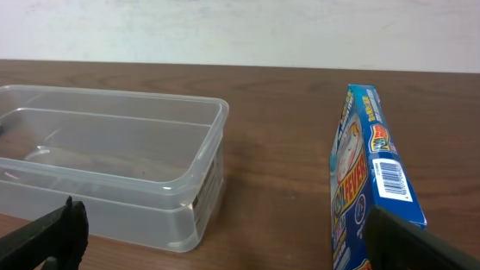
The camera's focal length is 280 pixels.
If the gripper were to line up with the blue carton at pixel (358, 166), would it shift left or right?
right
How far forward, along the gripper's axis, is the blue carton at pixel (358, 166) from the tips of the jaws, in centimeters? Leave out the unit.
9.1
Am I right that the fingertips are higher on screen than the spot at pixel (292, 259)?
yes
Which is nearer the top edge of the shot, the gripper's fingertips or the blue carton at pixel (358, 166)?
the blue carton at pixel (358, 166)
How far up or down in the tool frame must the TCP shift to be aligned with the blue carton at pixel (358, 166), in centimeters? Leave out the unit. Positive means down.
3.6
